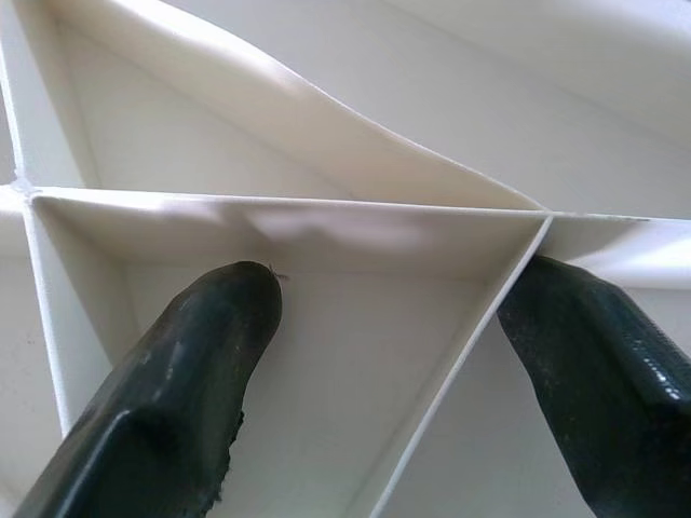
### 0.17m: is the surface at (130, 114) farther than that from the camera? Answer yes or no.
no

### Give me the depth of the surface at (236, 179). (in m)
Along the camera's viewing axis, the surface at (236, 179) is 0.118m out.

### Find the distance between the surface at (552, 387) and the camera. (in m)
From the viewpoint of this photo, the surface at (552, 387) is 0.076m away.

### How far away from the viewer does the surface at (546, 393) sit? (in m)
The distance from the camera to the surface at (546, 393) is 0.078m.

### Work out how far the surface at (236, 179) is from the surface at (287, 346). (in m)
A straight line from the surface at (236, 179) to the surface at (287, 346) would be 0.048m long.

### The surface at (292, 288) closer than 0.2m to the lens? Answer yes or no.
yes

